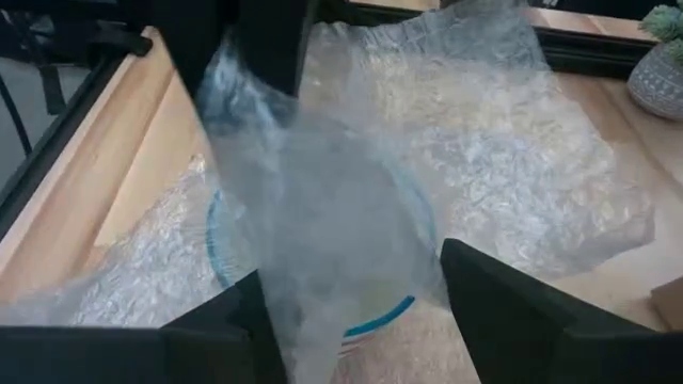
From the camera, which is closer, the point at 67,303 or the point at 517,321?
the point at 517,321

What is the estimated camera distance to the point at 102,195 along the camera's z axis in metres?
0.243

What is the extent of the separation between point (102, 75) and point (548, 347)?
39.7cm

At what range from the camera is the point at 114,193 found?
0.805 feet

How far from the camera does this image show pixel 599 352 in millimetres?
50

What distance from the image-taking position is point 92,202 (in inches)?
9.41

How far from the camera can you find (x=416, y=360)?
0.203 meters

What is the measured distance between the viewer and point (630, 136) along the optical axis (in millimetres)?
367

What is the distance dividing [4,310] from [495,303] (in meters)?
0.253

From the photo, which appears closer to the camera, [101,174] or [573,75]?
[101,174]

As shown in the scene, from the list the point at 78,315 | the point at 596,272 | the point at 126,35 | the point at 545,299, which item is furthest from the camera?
the point at 126,35

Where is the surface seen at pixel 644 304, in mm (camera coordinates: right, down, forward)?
(214, 79, 244)

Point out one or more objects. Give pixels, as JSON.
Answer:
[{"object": "clear bubble wrap sheet", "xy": [502, 160]}]

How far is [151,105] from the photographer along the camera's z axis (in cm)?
30.6

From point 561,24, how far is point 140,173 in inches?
23.44

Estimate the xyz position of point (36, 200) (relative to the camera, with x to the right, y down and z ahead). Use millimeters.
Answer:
(-211, 4, 235)

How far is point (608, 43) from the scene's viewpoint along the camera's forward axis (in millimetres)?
441

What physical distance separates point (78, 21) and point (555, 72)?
0.543m
